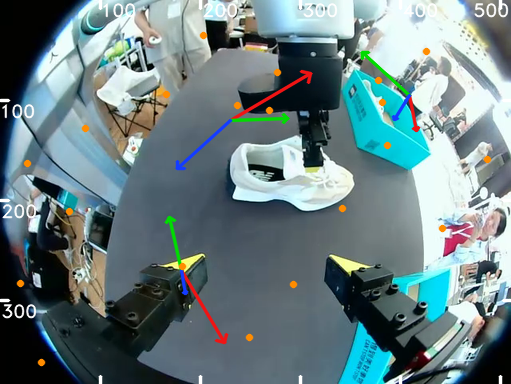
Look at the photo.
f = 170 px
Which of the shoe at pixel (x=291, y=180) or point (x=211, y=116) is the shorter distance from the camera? The shoe at pixel (x=291, y=180).
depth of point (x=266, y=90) 15.0 cm.
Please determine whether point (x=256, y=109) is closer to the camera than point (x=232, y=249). Yep.
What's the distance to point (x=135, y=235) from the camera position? 28.9 cm.
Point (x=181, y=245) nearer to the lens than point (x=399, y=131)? Yep.
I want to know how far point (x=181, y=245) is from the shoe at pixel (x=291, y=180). 25.7 cm.
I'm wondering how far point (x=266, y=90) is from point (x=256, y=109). 2.5 cm.
